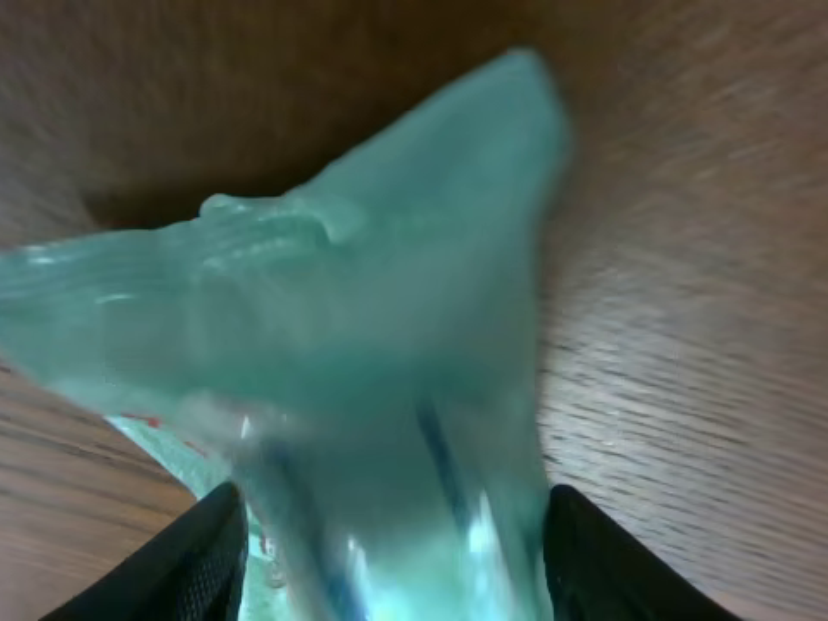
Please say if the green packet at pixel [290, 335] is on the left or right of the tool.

Hmm, left.

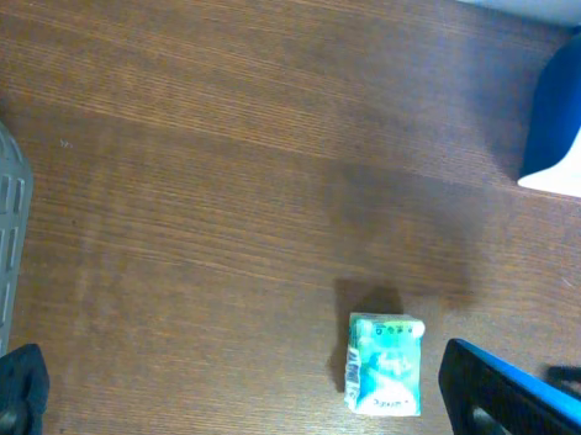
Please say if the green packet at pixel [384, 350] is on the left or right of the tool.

Hmm, right.

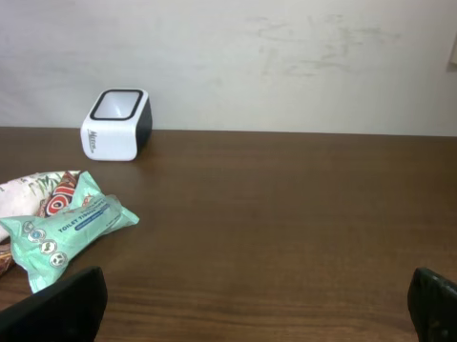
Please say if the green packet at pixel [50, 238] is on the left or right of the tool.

Hmm, left.

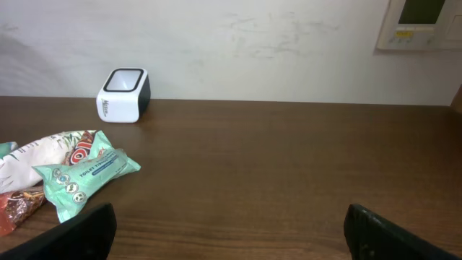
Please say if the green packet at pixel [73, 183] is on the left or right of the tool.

Hmm, left.

